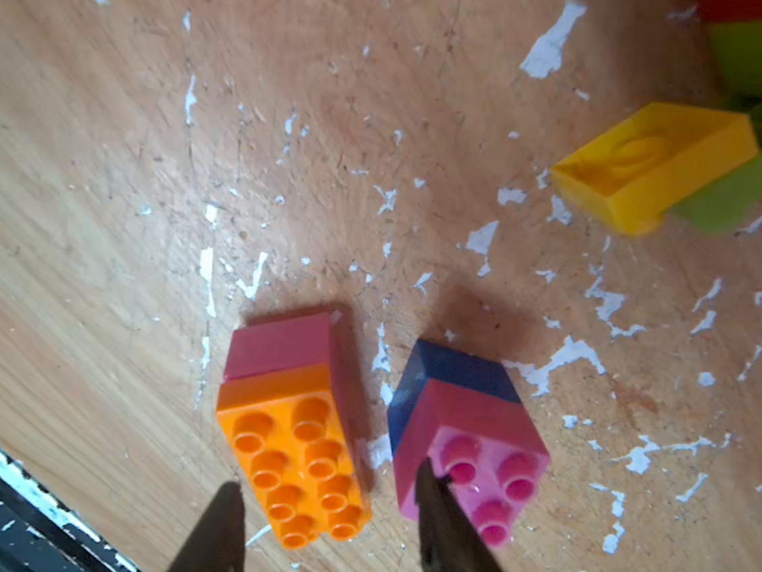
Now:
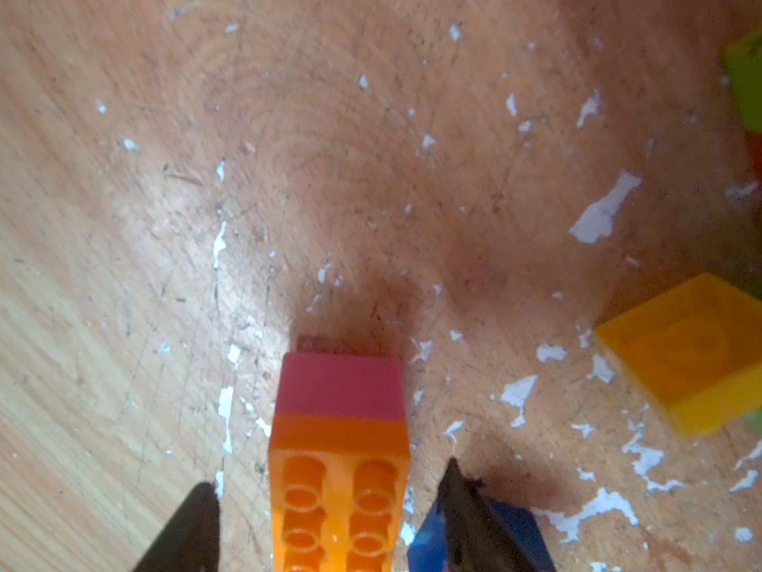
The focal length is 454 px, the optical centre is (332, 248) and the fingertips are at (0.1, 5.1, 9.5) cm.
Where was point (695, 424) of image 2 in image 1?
[634, 216]
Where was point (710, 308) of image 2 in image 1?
[654, 128]
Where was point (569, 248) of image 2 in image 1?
[522, 85]
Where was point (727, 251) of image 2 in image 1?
[672, 79]
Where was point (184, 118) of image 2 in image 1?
out of view
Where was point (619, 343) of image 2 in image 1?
[570, 171]
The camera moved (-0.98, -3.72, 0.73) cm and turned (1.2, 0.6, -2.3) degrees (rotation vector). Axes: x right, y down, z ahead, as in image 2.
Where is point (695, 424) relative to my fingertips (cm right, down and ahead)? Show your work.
Same point in image 1: (634, 216)
Lens distortion: small
Without the rotation = (634, 216) rotated by (-1.2, -0.6, 2.3) degrees = (628, 238)
Parallax in y = 238 - 424 = -186 px
Pixels from centre = 238 - 248 = -10 px
Depth = (focal length * move down - pixels from centre * move ahead) / parallax = (454 * (-3.72) - (-10) * 0.73) / (-186) = (-1688.88 - (-7.3)) / (-186) = -1681.58 / (-186) = 9.0 cm
Right of the camera ≈ 7.2 cm
Down from the camera ≈ 3.3 cm
From the fingertips = (right, down, depth) - fingertips = (7.2, 3.3, 9.0) - (0.1, 5.1, 9.5) = (7.1, -1.8, -0.5) cm
Would the fingertips close on that exact spot? no
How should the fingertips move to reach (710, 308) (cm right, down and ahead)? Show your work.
Same point in image 1: (654, 128)
Lens distortion: small
Without the rotation = (654, 128) rotated by (-1.2, -0.6, 2.3) degrees = (650, 152)
Parallax in y = 152 - 308 = -156 px
Pixels from centre = 152 - 248 = -96 px
Depth = (focal length * move down - pixels from centre * move ahead) / parallax = (454 * (-3.72) - (-96) * 0.73) / (-156) = (-1688.88 - (-70.08)) / (-156) = -1618.8 / (-156) = 10.4 cm
Right of the camera = (x - centre x) * depth / focal length = (710 - 332) * 10.4 / 454 = 8.7 cm
Down from the camera = (y - centre y) * depth / focal length = (308 - 248) * 10.4 / 454 = 1.4 cm
From the fingertips = (right, down, depth) - fingertips = (8.7, 1.4, 10.4) - (0.1, 5.1, 9.5) = (8.6, -3.7, 0.9) cm
Would the fingertips close on that exact spot? no
